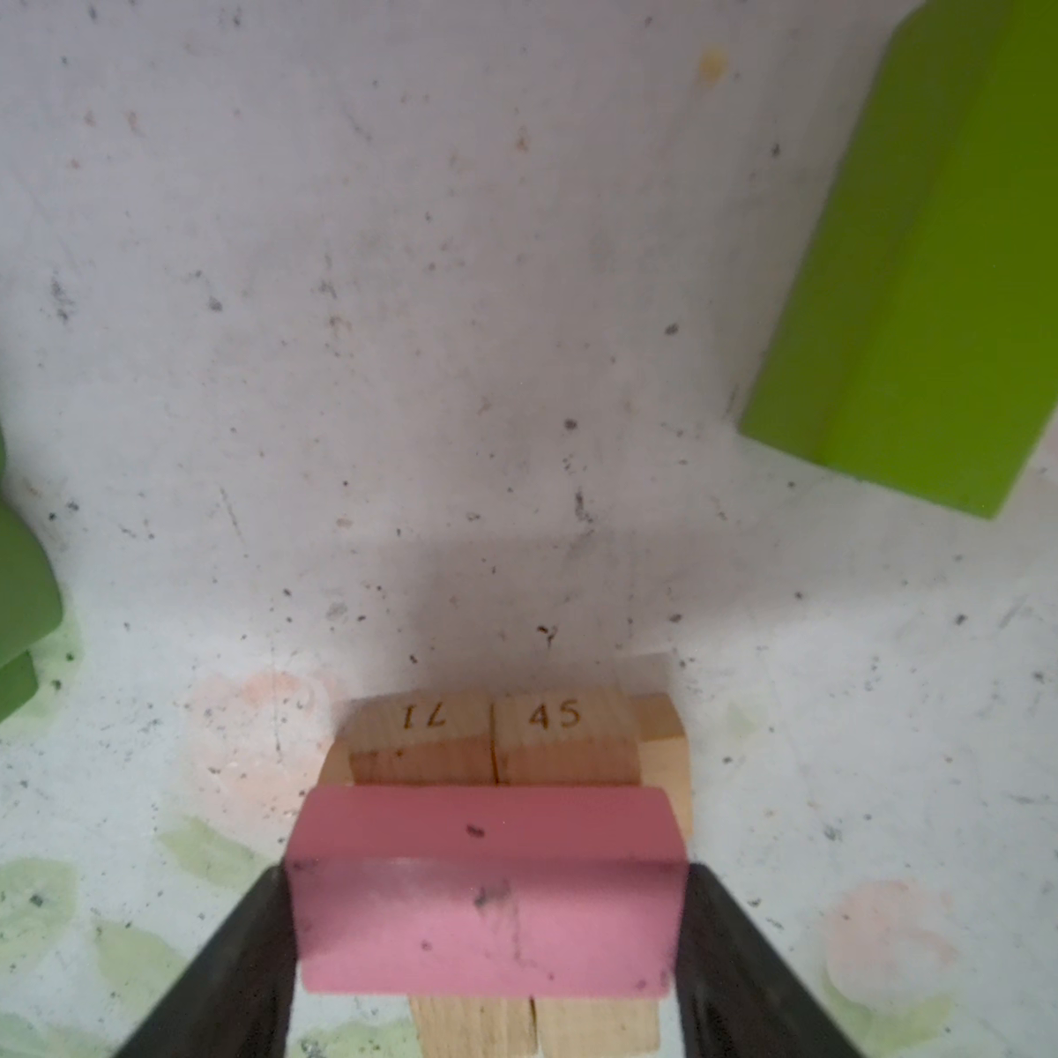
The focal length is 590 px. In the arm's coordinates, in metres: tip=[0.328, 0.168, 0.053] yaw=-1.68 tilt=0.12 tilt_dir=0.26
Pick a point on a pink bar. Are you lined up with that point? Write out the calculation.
Pink bar: pixel (487, 902)
Going straight down, the gripper lands at: (480, 900)
Gap right in the image: about 0.002 m
Gap up in the image: about 0.003 m
Image right, in the arm's axes = (cos(yaw), sin(yaw)) = (cos(-1.68), sin(-1.68)) = (-0.109, -0.994)
Image up, in the arm's axes = (-sin(yaw), cos(yaw)) = (0.994, -0.109)
Move = gap right * image right + gap up * image up = 0.002 * (-0.109, -0.994) + 0.003 * (0.994, -0.109) = (0.003, -0.002) m
Target = tip + move = (0.328, 0.168) + (0.003, -0.002) = (0.331, 0.166) m
Length of the move = sqrt(0.003^2 + (-0.002)^2) = 0.004 m
Lined up (within 0.02 m)? 0.004 < 0.02, so yes
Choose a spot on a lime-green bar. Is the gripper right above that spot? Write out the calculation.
Lime-green bar: pixel (967, 265)
Going straight down, the gripper lands at: (480, 900)
Gap right in the image: about 0.062 m
Gap up in the image: about 0.086 m
Image right, in the arm's axes = (cos(yaw), sin(yaw)) = (cos(-1.68), sin(-1.68)) = (-0.109, -0.994)
Image up, in the arm's axes = (-sin(yaw), cos(yaw)) = (0.994, -0.109)
Move = gap right * image right + gap up * image up = 0.062 * (-0.109, -0.994) + 0.086 * (0.994, -0.109) = (0.079, -0.071) m
Target = tip + move = (0.328, 0.168) + (0.079, -0.071) = (0.407, 0.097) m
Length of the move = sqrt(0.079^2 + (-0.071)^2) = 0.106 m
Lined up (within 0.02 m)? 0.106 >= 0.02, so no
